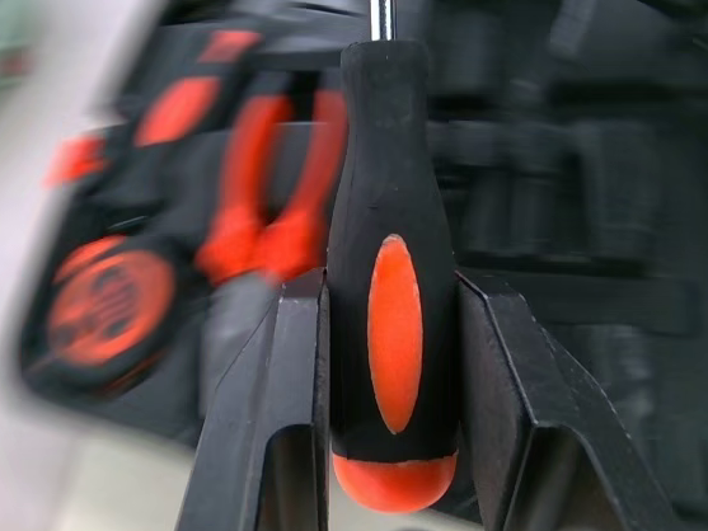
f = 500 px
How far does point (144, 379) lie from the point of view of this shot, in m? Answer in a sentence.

The range from the camera to point (144, 379) is 0.191 meters.

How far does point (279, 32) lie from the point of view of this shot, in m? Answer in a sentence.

The range from the camera to point (279, 32) is 0.249 meters.

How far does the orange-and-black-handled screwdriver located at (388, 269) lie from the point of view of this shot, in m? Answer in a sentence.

The range from the camera to the orange-and-black-handled screwdriver located at (388, 269) is 0.079 meters.

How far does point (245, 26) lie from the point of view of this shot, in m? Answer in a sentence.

The range from the camera to point (245, 26) is 0.257 meters.

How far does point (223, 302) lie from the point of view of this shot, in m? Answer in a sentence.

The range from the camera to point (223, 302) is 0.198 meters.

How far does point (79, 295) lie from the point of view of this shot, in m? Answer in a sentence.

The range from the camera to point (79, 295) is 0.217 meters.

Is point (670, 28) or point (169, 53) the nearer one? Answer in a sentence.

Looking at point (670, 28) and point (169, 53), the camera sits closer to point (670, 28).

